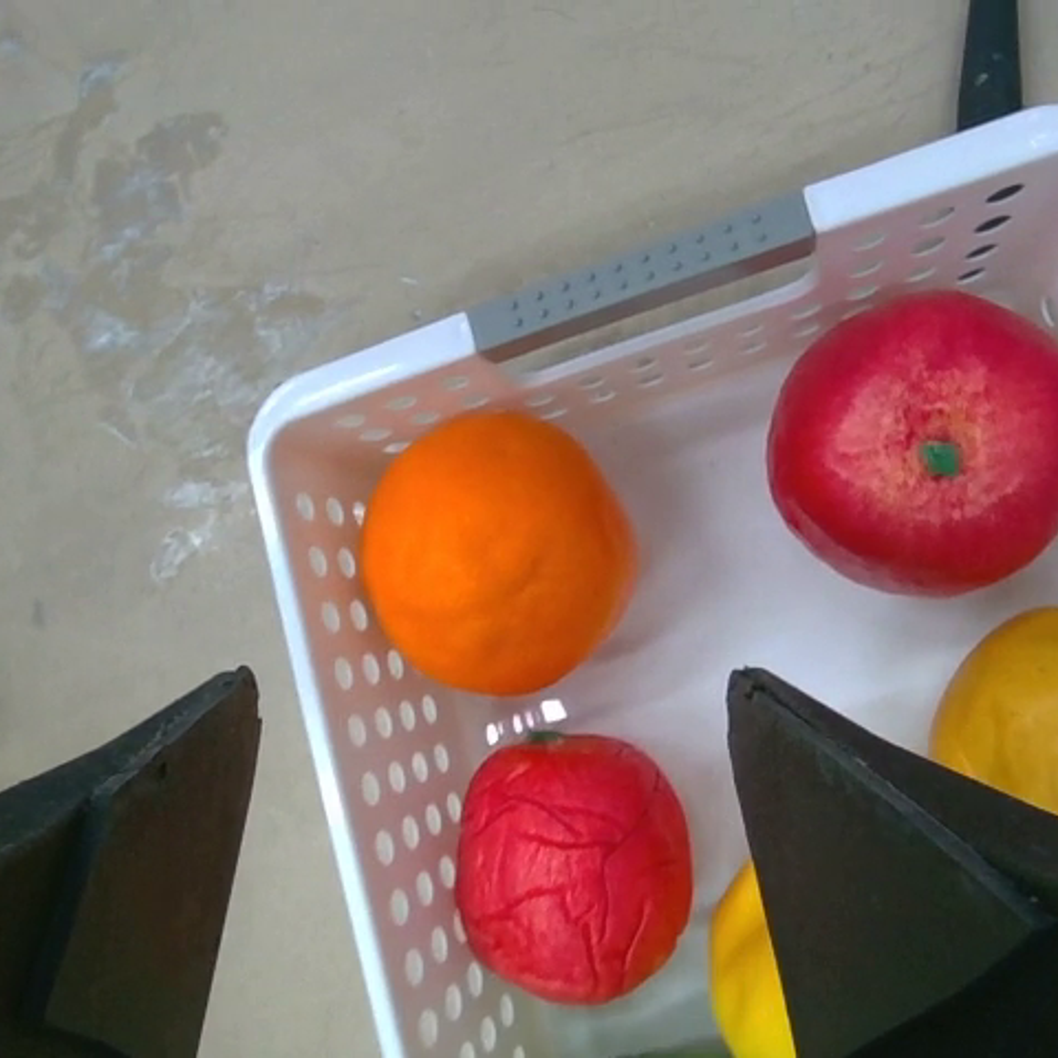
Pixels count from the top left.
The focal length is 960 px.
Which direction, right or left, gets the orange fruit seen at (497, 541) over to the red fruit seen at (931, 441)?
right
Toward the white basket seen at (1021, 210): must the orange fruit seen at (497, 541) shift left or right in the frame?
right
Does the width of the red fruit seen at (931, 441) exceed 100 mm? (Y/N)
N
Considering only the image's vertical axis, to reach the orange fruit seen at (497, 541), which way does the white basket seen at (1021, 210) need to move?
down
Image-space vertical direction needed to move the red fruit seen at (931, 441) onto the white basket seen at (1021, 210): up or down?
up
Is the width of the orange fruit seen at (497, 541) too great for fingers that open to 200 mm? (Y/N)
N
